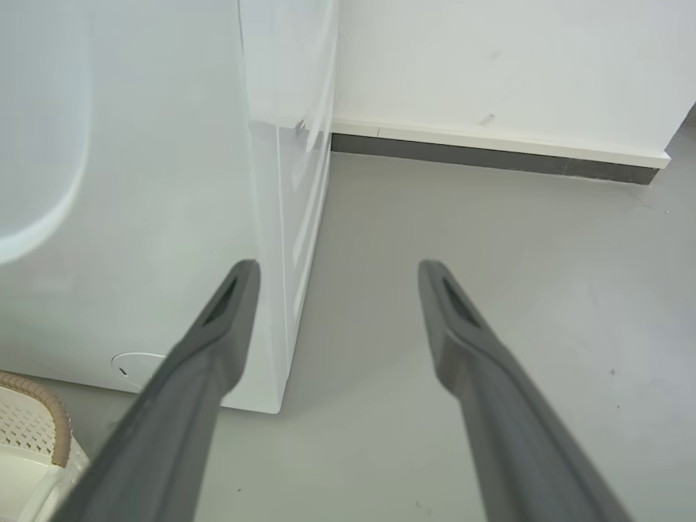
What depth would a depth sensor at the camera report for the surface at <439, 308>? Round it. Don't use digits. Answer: Ten centimetres.
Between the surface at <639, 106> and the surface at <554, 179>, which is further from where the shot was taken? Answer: The surface at <554, 179>.
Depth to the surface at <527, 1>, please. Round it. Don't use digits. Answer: Sixty-three centimetres.
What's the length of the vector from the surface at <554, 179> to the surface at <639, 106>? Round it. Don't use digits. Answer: Nineteen centimetres.
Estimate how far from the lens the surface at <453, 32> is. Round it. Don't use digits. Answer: Sixty-eight centimetres.
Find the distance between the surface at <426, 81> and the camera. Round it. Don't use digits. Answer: Seventy-five centimetres.
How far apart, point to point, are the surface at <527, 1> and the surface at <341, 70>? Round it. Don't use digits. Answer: Thirty-three centimetres.
